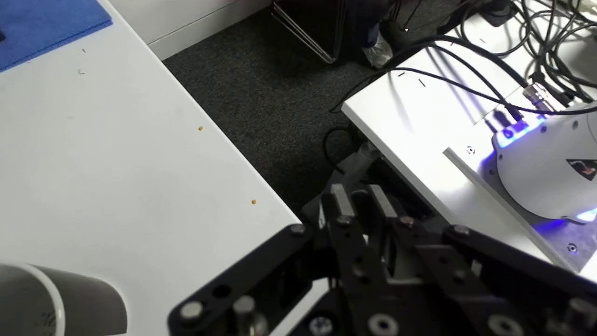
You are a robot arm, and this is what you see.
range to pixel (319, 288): 30.0 cm
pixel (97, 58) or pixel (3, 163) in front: pixel (3, 163)
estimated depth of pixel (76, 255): 29.3 cm
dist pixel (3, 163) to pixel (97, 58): 14.2 cm
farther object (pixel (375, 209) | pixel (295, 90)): pixel (295, 90)
